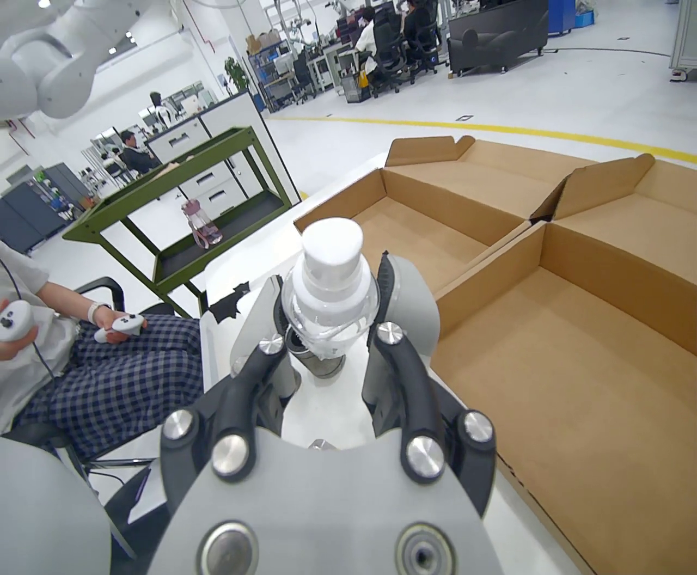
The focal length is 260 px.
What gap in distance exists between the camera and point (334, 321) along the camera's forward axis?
9.3 cm

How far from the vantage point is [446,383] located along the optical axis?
0.27 metres

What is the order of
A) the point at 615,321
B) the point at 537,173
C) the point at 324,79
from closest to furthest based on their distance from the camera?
1. the point at 615,321
2. the point at 537,173
3. the point at 324,79

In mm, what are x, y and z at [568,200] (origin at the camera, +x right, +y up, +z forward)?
(256, 83, 270)

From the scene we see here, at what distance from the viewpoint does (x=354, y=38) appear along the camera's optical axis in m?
3.84

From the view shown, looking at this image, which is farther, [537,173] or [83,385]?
[83,385]

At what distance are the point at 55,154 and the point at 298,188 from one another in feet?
16.97

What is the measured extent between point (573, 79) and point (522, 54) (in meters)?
1.11

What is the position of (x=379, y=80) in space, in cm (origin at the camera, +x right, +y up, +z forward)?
(64.7, 296.0, 386.0)

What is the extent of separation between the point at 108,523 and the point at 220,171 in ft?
6.01

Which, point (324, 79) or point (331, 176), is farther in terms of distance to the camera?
point (324, 79)

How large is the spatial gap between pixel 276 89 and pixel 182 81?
1.82m

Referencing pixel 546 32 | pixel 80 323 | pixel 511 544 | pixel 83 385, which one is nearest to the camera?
pixel 511 544

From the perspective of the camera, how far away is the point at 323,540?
4.5 cm

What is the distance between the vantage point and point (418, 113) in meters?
2.79

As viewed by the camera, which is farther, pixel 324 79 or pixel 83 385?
pixel 324 79

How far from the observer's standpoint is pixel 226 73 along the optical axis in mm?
5164

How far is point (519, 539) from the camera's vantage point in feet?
0.58

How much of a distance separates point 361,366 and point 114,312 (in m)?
0.72

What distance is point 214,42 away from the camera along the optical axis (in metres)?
4.92

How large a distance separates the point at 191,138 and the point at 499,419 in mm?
2008

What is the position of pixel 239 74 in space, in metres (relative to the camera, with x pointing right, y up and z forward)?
(-2.008, 4.121, 5.204)

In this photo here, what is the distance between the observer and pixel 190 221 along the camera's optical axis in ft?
3.70
